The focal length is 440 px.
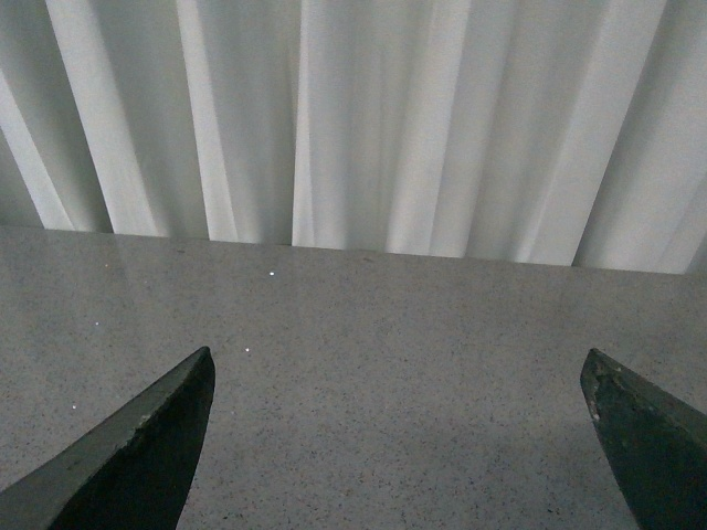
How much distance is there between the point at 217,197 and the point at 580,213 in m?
0.52

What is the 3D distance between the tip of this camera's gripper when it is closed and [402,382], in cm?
36.2

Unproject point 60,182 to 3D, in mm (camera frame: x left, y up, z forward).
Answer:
(434, 132, 648)

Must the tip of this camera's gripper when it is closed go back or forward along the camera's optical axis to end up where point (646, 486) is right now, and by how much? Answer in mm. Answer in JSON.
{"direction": "back", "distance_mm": 21}

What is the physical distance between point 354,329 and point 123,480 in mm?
456

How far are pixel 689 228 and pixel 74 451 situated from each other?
2.469ft

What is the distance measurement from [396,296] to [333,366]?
15.3 centimetres

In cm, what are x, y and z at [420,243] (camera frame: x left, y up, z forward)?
(-10.2, 4.2, 66.7)

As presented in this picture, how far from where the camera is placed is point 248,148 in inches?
24.08

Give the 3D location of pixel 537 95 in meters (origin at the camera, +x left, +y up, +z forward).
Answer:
(-0.236, 0.225, 0.560)

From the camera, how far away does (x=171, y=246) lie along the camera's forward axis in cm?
67.1

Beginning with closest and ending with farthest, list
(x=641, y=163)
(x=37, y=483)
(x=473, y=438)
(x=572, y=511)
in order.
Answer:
(x=37, y=483), (x=572, y=511), (x=473, y=438), (x=641, y=163)

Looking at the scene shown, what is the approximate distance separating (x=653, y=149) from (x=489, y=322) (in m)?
0.31

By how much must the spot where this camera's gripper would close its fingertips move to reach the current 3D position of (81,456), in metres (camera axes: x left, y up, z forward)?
(0.050, -0.006, -0.036)

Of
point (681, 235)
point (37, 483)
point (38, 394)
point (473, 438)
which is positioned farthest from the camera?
point (681, 235)

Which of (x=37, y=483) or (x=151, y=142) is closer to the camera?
(x=37, y=483)

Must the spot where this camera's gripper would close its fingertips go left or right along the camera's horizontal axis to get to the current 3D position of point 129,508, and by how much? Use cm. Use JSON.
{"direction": "left", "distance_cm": 4.4}

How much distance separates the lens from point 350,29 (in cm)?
51.5

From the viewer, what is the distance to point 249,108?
1.923 feet

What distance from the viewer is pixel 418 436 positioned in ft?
1.29

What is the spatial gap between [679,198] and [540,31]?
11.38 inches

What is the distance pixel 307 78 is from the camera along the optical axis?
53.0cm

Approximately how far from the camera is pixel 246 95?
0.58 meters

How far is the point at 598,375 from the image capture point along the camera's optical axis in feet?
0.30

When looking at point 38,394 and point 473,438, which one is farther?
point 38,394

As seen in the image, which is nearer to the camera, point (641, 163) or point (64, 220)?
point (641, 163)

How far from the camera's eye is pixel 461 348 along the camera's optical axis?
497mm
